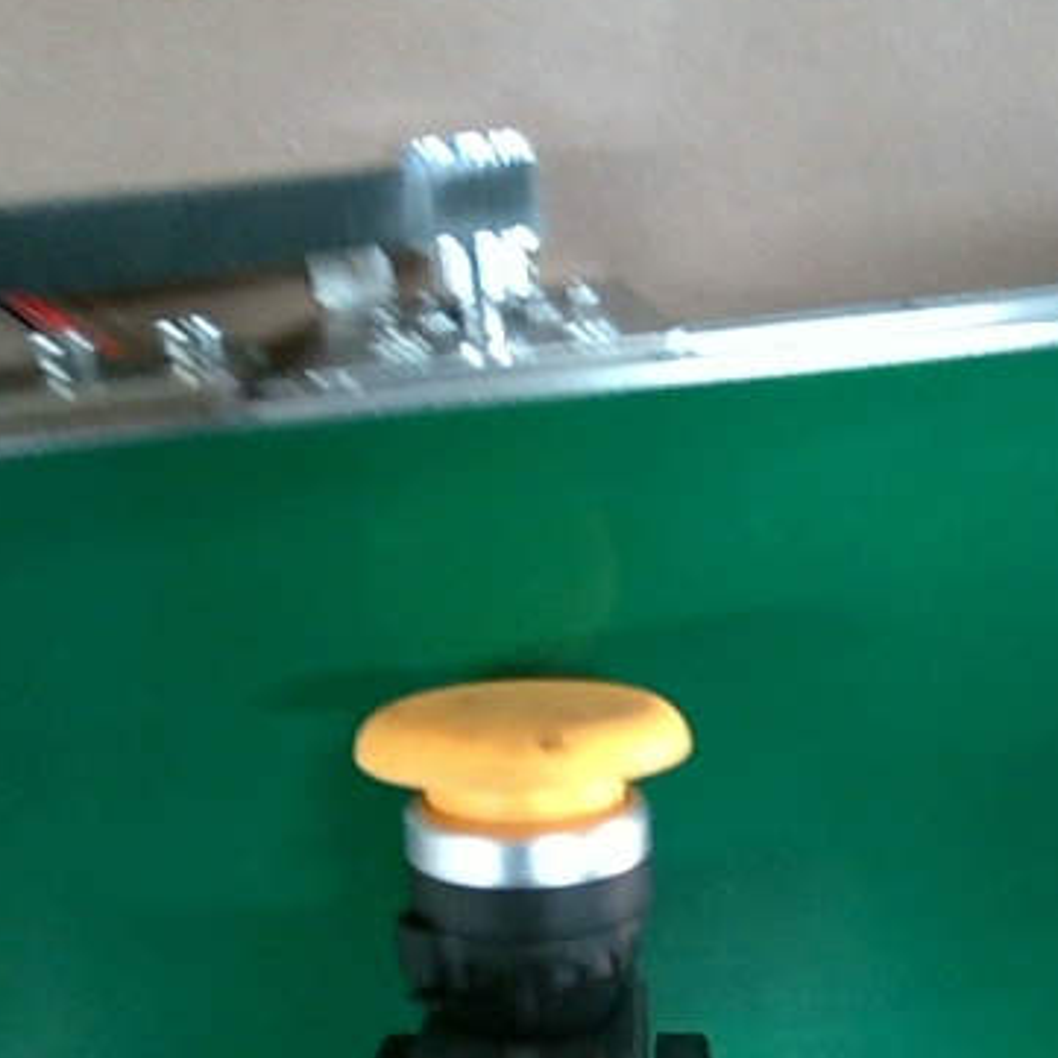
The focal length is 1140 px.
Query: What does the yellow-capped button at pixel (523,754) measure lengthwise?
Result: about 3.9 cm
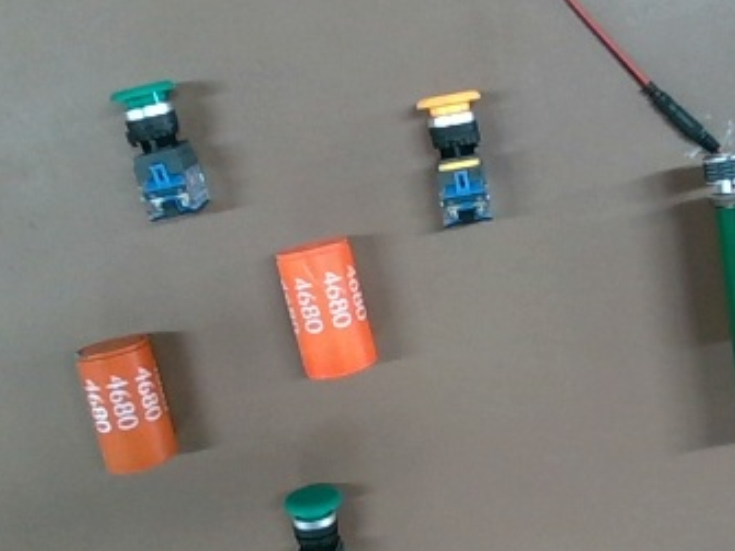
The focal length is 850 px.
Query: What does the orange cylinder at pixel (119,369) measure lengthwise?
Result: about 8.3 cm
